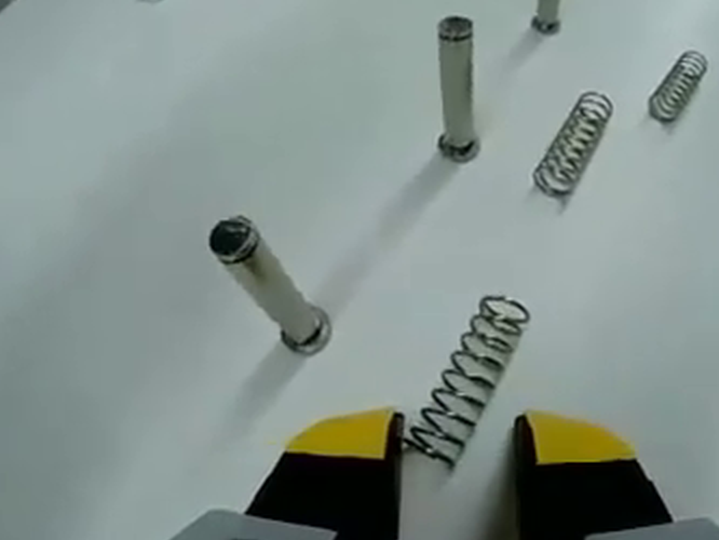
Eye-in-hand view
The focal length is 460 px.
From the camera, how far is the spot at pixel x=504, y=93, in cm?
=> Roughly 18.8 centimeters.
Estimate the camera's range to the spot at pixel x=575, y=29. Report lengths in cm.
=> Roughly 20.6 centimeters.
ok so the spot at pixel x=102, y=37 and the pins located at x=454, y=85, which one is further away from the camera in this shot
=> The spot at pixel x=102, y=37.
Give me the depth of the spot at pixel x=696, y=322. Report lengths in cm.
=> Roughly 12.1 centimeters.
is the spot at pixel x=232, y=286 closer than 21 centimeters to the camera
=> Yes.
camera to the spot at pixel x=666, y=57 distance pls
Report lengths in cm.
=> Roughly 18.4 centimeters.
